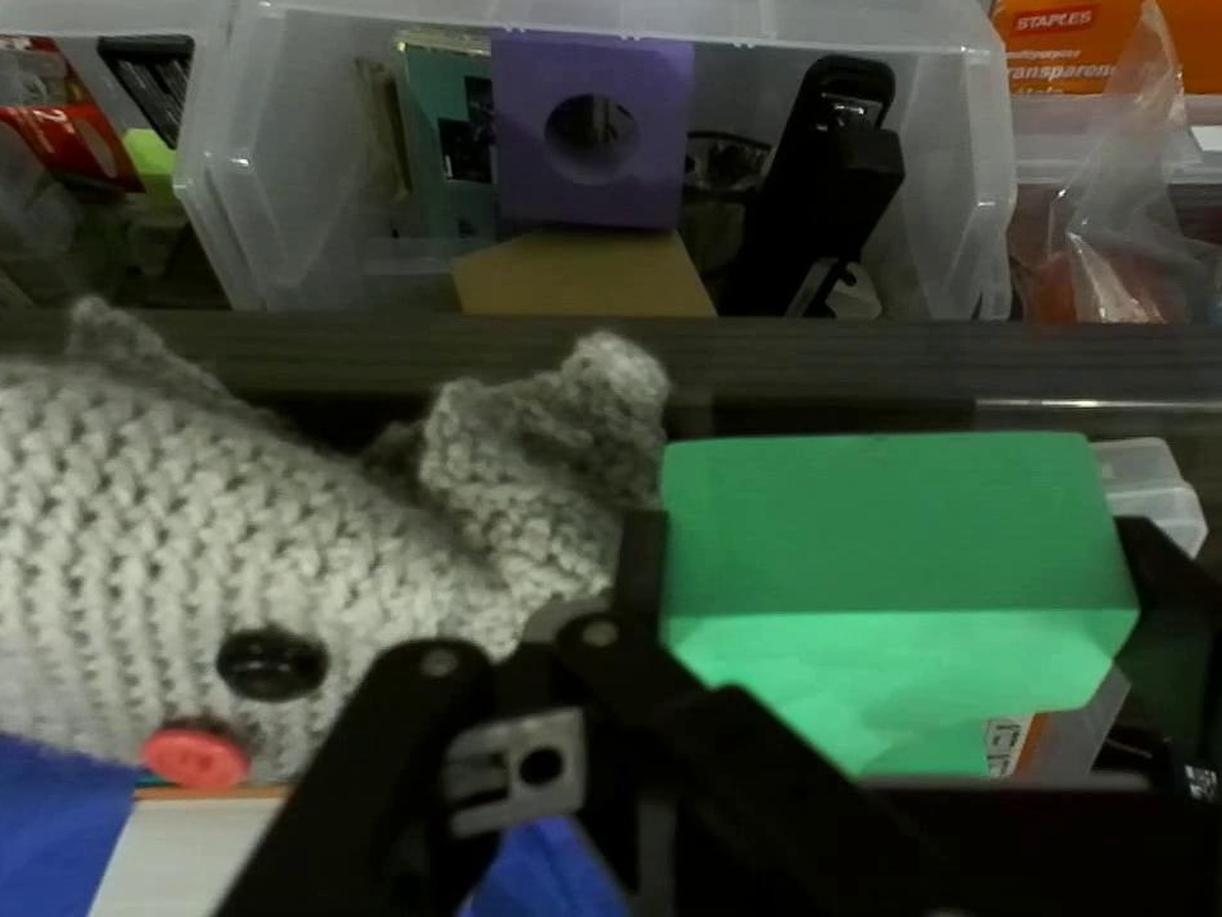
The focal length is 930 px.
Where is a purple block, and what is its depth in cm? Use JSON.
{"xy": [588, 161], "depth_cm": 37.6}
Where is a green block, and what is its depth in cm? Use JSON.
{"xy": [899, 590], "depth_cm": 13.9}
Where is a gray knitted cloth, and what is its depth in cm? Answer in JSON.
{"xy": [130, 524], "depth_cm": 14.8}
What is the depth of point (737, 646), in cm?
14.2
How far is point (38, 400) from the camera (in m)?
0.147
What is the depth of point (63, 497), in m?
0.146
